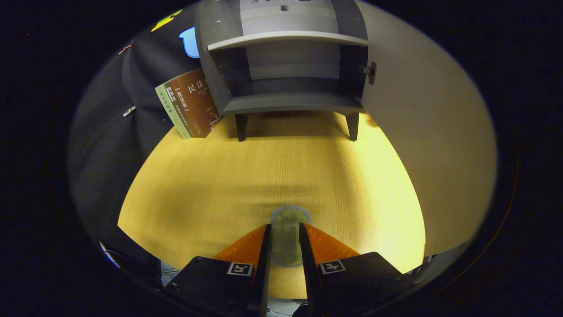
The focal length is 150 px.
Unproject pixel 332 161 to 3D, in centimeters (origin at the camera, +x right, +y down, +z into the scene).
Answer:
(11.9, 0.7, 33.1)

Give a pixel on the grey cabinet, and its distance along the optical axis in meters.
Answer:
(289, 63), 0.456 meters

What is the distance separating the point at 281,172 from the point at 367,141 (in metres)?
0.265

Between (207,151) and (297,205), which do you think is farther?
(207,151)

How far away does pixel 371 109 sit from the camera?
0.789 feet

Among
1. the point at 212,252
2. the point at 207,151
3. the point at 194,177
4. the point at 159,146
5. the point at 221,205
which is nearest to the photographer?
the point at 212,252

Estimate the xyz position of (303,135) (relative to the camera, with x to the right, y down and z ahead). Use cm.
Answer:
(6.0, -7.4, 40.3)

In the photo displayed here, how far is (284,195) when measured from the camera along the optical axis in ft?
0.939

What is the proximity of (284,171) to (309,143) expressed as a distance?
0.371ft

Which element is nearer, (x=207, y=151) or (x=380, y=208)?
(x=380, y=208)

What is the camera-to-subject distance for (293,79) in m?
0.473

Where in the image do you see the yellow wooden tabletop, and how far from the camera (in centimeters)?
[217,185], 31.8 centimeters

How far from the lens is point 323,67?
1.477 ft

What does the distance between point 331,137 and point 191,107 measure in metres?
0.429

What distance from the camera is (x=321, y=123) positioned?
433 mm

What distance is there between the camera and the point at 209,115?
458 mm

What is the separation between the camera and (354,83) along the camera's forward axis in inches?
12.52

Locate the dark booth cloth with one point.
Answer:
(109,131)

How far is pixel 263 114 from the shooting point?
19.70 inches

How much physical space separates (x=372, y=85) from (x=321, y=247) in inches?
12.28
